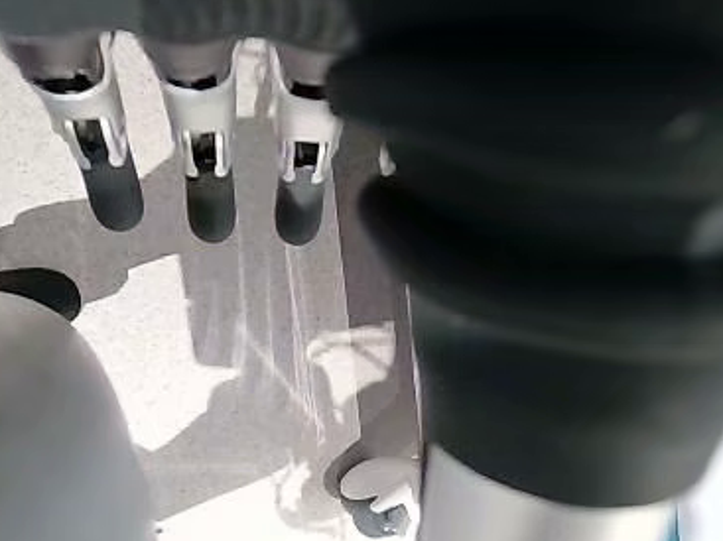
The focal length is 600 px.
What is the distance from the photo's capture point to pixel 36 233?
606mm

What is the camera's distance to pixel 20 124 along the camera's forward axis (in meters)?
0.617

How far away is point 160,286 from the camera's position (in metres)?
0.666

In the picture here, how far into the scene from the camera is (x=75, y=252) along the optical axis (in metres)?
0.625

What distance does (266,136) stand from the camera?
2.449 feet

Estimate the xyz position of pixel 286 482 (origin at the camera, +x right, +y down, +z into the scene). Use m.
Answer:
(-0.089, 0.261, 0.715)

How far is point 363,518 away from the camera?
0.666m

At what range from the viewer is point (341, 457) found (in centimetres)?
75.7

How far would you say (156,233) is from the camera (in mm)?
671

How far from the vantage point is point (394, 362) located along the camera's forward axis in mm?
768
